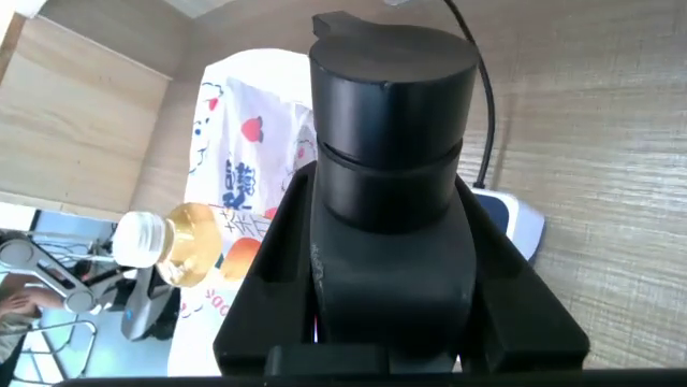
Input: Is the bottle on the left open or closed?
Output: It is closed, with its cap on.
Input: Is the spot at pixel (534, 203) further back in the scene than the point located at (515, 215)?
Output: Yes
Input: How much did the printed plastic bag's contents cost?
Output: I can't tell from the photo.
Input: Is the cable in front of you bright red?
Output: No, the cable is black.
